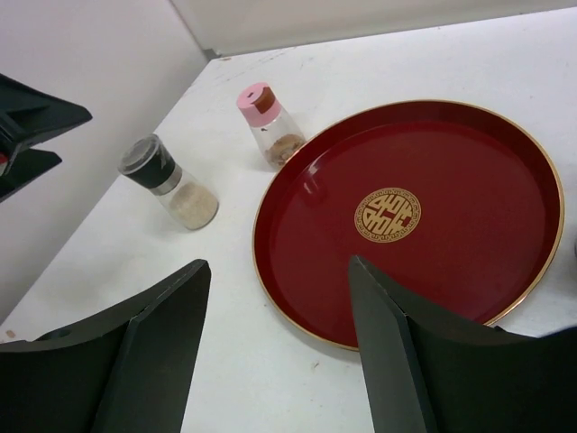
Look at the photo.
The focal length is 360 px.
Operator: i need the depth for the spot at pixel (x=277, y=344)
Robot: around 35.4 cm
Operator: Say the depth of the spot at pixel (x=527, y=263).
Robot: around 29.3 cm
Operator: What's the distance from my viewpoint to the spot at pixel (x=114, y=330)?
Robot: around 7.6 cm
